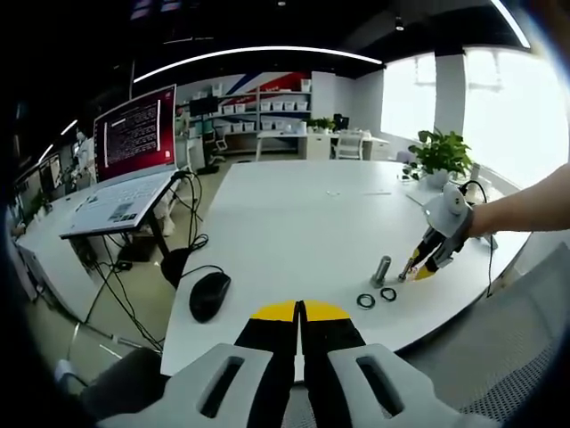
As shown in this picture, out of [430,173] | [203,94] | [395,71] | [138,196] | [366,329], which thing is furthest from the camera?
[203,94]

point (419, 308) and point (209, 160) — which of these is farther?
point (209, 160)

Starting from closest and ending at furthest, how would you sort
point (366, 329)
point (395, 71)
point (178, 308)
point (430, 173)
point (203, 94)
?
point (366, 329) < point (178, 308) < point (430, 173) < point (395, 71) < point (203, 94)

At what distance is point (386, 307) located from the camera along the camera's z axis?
0.977ft

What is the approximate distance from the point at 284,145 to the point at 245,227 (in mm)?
4725

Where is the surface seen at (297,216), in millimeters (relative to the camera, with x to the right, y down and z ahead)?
(9, -2, 589)

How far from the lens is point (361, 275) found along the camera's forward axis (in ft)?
1.228

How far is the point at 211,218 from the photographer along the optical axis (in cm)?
58.1

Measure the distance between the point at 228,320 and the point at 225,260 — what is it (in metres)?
0.161

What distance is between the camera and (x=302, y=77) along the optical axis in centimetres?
435.9

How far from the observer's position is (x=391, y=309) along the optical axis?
290 mm

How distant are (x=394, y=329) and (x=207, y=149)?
4496 mm

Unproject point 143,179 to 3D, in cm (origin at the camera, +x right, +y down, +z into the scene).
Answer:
(-42.5, -10.4, 39.7)

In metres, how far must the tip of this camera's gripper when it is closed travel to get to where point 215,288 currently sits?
0.247

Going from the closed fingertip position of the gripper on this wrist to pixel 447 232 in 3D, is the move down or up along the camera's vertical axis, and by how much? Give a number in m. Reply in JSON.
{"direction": "up", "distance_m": 0.026}

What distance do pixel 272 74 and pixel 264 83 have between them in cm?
38.2

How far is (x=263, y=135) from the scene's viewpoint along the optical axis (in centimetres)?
288.3

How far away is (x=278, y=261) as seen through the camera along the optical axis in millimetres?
417

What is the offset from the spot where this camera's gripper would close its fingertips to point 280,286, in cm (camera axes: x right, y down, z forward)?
(-2.5, 8.7, 23.0)

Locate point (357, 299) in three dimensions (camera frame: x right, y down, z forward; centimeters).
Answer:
(11.9, 15.6, 32.0)

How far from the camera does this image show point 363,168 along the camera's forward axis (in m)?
1.086

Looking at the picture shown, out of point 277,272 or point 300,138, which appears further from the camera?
point 300,138

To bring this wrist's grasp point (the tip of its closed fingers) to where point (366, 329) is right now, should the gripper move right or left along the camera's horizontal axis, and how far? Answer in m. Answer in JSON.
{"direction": "right", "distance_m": 0.124}

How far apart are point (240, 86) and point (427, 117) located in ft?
15.664

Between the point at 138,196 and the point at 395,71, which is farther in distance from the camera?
the point at 395,71

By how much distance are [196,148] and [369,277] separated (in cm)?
411.3

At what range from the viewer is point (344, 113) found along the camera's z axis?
482.0cm
